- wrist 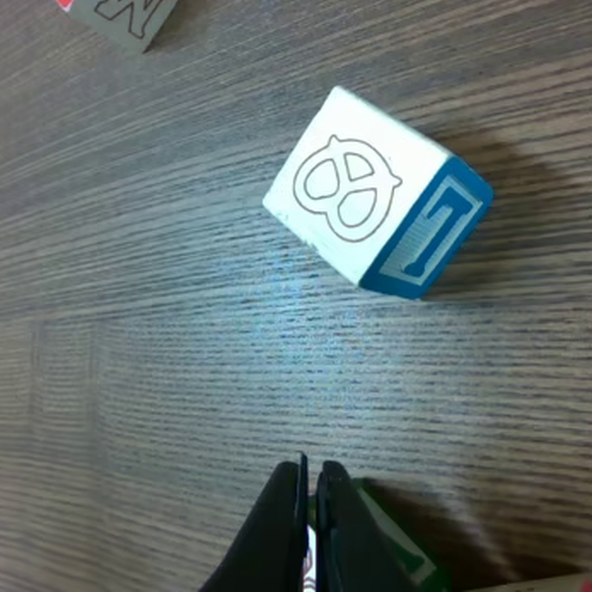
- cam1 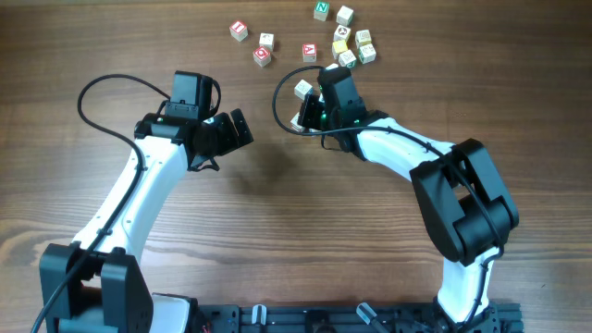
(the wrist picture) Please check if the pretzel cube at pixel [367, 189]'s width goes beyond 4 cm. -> Nope
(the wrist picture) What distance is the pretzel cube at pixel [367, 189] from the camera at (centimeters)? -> 10.3
